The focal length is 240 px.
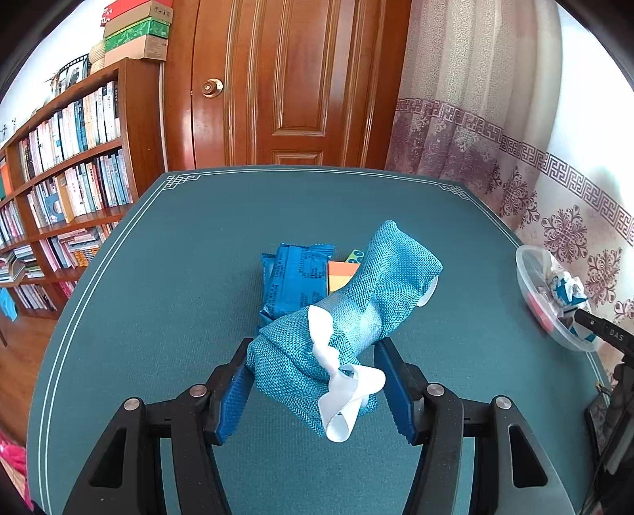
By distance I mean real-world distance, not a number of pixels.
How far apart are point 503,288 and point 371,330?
297 mm

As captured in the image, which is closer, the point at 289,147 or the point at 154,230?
the point at 154,230

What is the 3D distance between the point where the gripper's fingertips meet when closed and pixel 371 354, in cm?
8.5

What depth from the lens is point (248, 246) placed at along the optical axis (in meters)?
0.285

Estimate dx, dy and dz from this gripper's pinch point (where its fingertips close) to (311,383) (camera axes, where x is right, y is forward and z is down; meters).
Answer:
(-0.003, -0.046, 0.004)

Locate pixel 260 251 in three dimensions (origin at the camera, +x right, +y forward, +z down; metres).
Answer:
(-0.069, 0.281, -0.032)

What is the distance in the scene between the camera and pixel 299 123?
72.8cm

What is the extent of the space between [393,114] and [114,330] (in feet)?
3.261

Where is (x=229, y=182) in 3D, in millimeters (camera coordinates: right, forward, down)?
(-169, 413, -181)

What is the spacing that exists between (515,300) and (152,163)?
101.8 cm

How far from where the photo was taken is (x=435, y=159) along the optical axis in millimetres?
518

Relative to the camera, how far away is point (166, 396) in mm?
147

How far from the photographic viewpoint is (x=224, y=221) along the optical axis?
31.9 cm

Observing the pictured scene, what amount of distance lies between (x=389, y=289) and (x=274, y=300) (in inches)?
3.68

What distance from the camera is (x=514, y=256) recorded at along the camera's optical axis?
345mm

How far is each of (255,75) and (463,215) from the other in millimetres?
756

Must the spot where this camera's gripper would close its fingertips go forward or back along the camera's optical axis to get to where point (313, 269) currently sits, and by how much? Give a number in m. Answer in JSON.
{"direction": "forward", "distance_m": 0.073}

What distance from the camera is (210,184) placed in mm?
405

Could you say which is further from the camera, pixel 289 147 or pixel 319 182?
pixel 289 147

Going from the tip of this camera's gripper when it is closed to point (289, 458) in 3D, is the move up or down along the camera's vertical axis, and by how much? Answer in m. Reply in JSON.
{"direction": "down", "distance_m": 0.087}

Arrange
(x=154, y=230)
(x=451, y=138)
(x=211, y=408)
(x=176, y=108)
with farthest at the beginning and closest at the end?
(x=176, y=108), (x=451, y=138), (x=154, y=230), (x=211, y=408)

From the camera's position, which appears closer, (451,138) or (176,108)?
(451,138)

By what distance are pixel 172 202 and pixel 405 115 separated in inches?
26.70

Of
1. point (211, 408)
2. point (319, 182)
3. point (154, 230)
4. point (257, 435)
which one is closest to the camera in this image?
point (211, 408)

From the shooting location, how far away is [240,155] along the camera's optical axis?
765 millimetres

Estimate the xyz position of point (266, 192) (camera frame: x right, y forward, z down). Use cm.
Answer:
(-8.8, 39.0, -14.5)

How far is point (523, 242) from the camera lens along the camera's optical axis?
40.0cm
